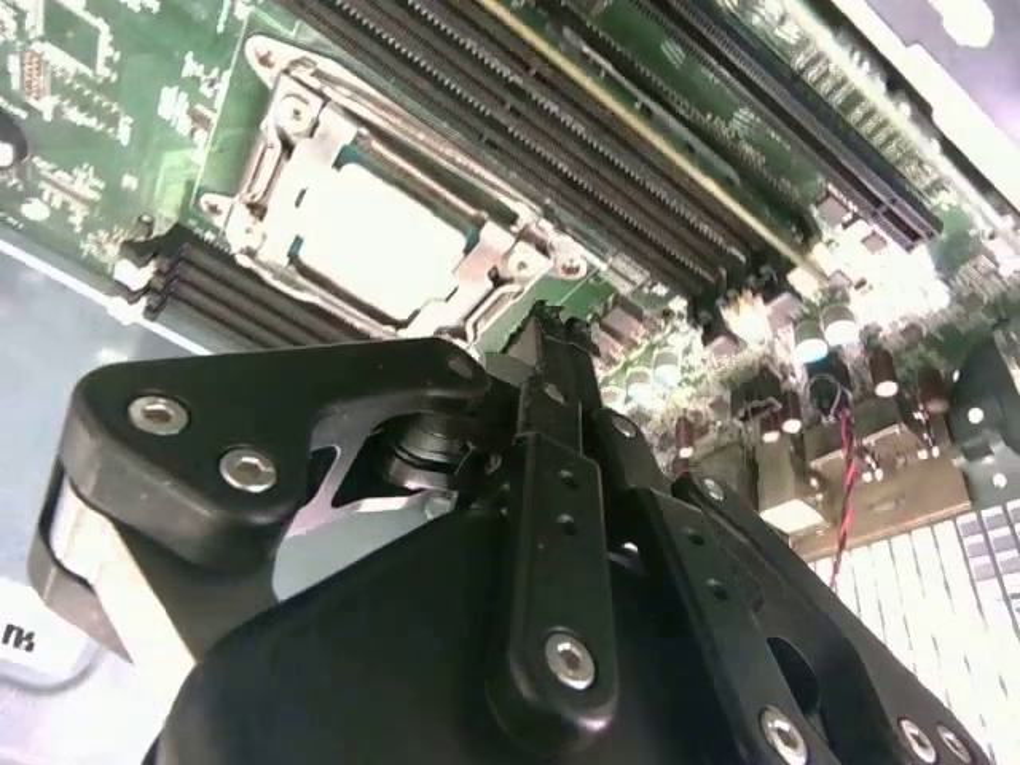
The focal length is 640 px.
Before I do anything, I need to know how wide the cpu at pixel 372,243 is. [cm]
approximately 4.3 centimeters
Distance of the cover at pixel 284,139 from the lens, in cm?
approximately 16.3 centimeters
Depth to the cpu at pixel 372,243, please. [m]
approximately 0.179 meters
